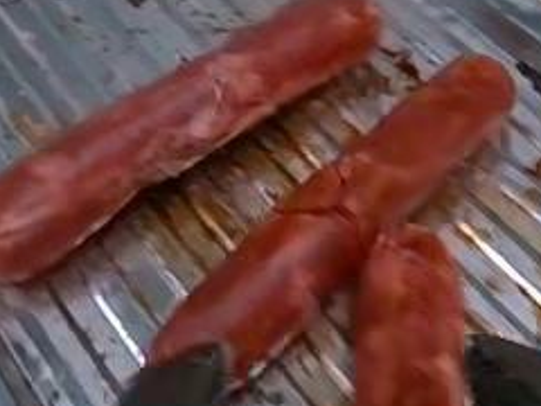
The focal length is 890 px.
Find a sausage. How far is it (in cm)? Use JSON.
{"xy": [57, 195], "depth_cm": 15.4}
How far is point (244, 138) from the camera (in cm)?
17.8
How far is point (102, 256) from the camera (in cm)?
16.4
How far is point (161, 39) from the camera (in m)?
0.195
